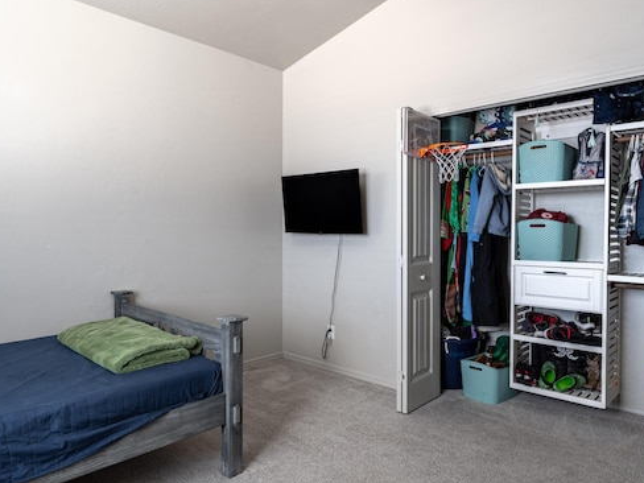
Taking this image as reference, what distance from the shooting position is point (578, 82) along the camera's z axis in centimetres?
280

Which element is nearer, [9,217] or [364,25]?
[9,217]

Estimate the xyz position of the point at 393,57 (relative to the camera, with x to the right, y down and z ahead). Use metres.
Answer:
(0.55, -1.41, 3.70)

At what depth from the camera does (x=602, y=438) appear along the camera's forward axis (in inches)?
108

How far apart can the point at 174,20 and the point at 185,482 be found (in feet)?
9.94

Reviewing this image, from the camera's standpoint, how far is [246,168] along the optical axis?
168 inches

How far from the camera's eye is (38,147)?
10.2ft

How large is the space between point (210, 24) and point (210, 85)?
48cm

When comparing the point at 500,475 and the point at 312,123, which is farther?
the point at 312,123

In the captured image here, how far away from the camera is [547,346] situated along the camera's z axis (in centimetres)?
342

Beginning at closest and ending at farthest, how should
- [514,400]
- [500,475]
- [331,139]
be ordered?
[500,475], [514,400], [331,139]

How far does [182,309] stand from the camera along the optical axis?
3.85 metres

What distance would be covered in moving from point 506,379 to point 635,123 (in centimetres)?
185

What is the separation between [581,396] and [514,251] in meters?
1.00

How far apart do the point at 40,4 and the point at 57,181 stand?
109 cm

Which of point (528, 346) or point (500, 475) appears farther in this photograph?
point (528, 346)

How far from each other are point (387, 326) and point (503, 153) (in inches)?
62.4

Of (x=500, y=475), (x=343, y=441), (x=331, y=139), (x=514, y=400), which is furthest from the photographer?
(x=331, y=139)

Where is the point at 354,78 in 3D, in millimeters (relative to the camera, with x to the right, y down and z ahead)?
(270, -1337, 3986)

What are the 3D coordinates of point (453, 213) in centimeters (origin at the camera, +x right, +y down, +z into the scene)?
(98, -21, 357)

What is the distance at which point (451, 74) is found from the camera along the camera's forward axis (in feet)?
11.1

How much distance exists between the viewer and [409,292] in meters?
3.23

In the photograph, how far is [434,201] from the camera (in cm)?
348
